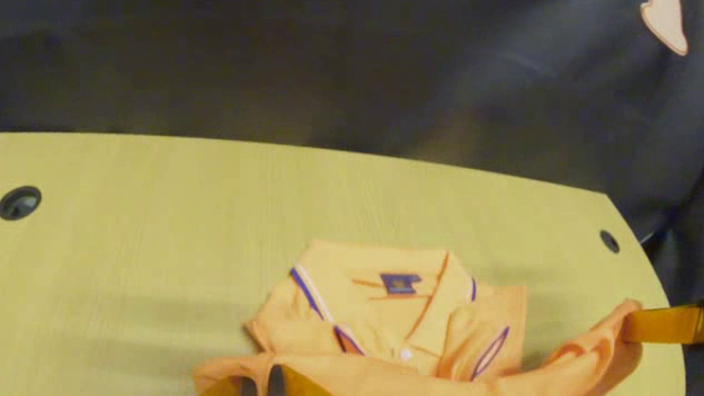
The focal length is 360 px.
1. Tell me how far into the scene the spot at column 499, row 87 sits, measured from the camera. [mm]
496 millimeters
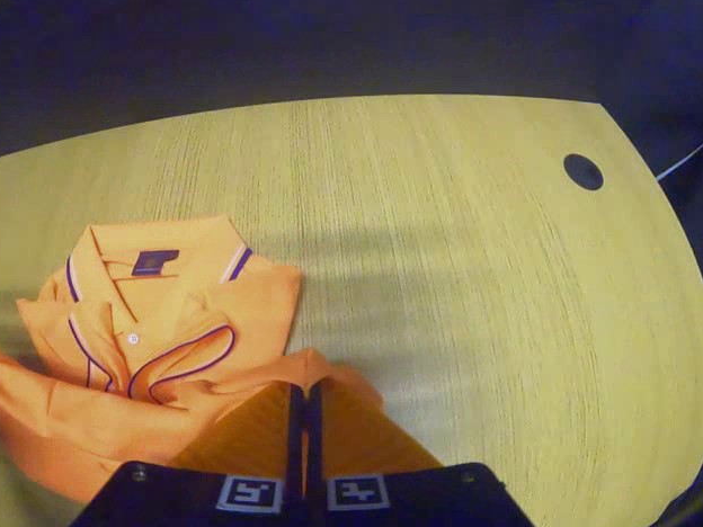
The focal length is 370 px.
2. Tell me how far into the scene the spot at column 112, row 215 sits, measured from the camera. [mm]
315 millimeters
